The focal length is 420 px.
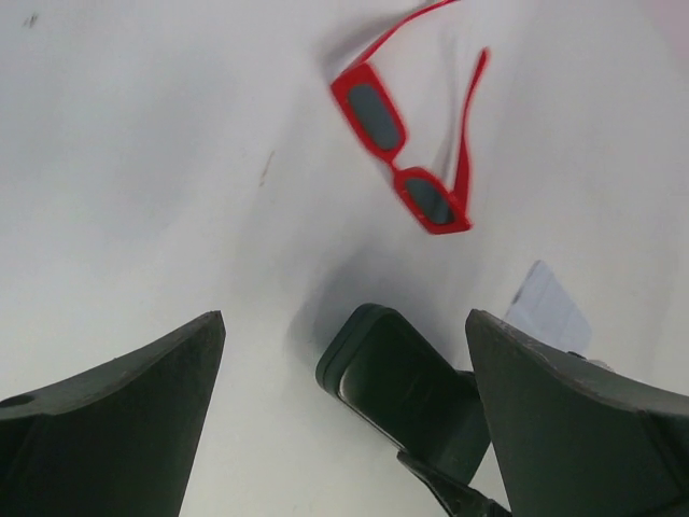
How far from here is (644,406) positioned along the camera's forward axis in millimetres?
64

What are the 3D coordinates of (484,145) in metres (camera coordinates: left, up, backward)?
(-0.122, 0.103, -0.373)

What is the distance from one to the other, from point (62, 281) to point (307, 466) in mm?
202

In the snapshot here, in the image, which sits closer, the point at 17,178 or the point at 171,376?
the point at 171,376

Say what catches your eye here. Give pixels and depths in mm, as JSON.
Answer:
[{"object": "pale blue cloth", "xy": [549, 307], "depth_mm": 436}, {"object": "case", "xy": [404, 382], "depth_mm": 271}, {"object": "red sunglasses", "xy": [427, 198], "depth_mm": 316}]

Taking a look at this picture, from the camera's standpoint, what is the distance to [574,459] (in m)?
0.08

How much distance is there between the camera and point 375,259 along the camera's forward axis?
1.052ft

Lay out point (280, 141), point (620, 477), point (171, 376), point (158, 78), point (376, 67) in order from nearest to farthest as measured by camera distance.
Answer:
point (620, 477)
point (171, 376)
point (158, 78)
point (280, 141)
point (376, 67)

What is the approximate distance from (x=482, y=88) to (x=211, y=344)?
0.33 m

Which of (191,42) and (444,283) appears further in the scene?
(444,283)

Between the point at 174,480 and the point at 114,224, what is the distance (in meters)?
0.17

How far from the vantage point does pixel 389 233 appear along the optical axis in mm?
325

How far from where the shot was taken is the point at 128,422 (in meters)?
0.09

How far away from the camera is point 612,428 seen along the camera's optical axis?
0.07m

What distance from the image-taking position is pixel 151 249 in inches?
9.48

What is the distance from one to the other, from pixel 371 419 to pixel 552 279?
0.894ft

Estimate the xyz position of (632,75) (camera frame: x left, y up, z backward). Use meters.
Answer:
(-0.332, 0.217, -0.486)

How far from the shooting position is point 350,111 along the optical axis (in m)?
0.29
